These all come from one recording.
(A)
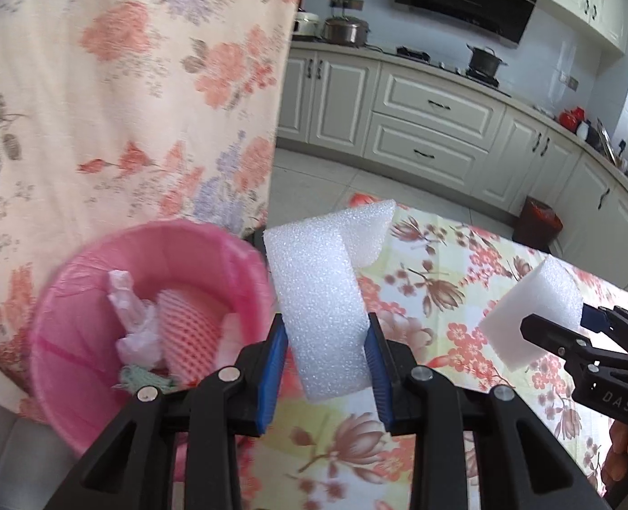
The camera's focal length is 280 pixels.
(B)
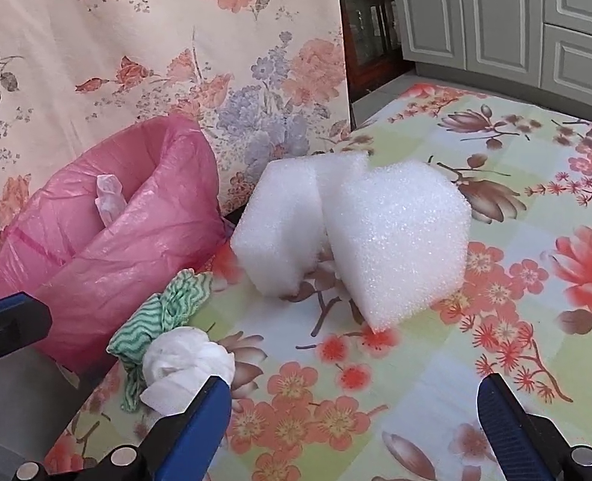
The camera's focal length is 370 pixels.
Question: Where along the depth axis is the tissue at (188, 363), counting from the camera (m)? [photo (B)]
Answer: 0.175m

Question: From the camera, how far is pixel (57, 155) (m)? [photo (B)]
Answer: 0.390m

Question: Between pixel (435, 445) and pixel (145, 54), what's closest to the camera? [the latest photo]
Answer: pixel (435, 445)

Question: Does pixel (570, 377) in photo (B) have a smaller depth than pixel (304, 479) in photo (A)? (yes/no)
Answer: yes

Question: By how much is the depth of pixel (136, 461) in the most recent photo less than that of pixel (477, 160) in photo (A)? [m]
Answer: 1.314m

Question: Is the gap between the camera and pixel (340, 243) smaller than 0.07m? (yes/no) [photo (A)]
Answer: no

